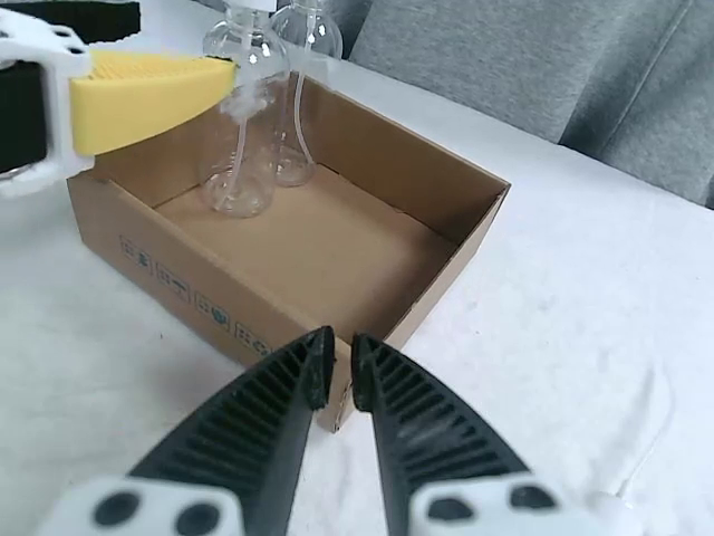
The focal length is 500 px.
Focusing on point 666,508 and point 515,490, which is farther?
point 666,508

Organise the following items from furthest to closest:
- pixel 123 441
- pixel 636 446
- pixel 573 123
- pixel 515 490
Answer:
pixel 573 123
pixel 636 446
pixel 123 441
pixel 515 490

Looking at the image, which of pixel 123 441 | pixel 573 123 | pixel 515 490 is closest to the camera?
pixel 515 490

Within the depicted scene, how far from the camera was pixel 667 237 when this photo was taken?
404 mm

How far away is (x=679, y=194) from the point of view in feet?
1.485

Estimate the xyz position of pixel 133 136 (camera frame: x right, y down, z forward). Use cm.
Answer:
(-7.5, -4.2, 16.2)

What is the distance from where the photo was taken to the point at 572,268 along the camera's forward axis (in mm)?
349

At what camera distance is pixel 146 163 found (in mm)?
271

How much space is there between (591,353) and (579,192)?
168mm

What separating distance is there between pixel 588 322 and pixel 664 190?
8.44 inches

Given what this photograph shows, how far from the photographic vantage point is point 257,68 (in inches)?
9.57

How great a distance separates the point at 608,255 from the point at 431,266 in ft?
0.473

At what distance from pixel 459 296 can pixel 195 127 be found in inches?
7.17

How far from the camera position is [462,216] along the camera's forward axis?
0.321 meters

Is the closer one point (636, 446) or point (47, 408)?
point (47, 408)

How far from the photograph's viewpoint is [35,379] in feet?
0.687

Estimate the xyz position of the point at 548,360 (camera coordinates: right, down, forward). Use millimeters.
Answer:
(104, 52, 289)

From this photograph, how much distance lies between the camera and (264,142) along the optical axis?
28.6 centimetres

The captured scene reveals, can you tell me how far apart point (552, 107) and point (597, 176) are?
0.236ft

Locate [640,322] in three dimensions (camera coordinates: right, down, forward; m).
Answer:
(0.179, 0.035, 0.329)

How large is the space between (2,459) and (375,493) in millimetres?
144

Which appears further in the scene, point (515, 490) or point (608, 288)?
point (608, 288)

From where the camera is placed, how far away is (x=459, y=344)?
11.11 inches
